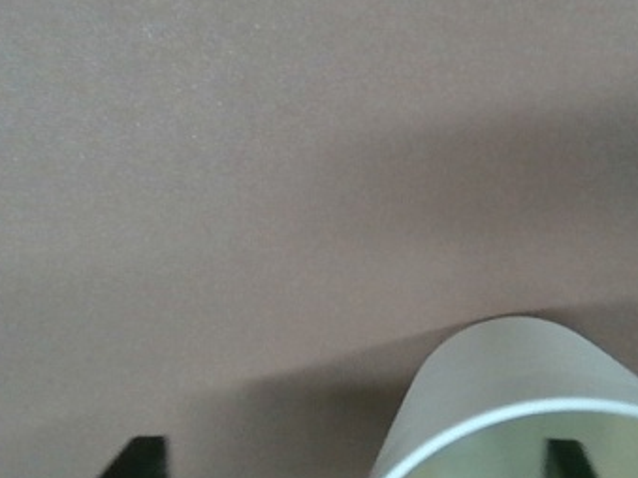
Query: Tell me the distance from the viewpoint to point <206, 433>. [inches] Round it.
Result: 8 inches.
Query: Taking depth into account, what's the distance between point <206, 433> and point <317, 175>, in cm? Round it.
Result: 8 centimeters.
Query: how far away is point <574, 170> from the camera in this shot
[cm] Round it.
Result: 18 centimeters.
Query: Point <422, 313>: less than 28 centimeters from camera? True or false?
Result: True.
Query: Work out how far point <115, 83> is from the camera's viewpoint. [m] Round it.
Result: 0.19 meters.
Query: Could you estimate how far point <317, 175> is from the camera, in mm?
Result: 189 millimeters.
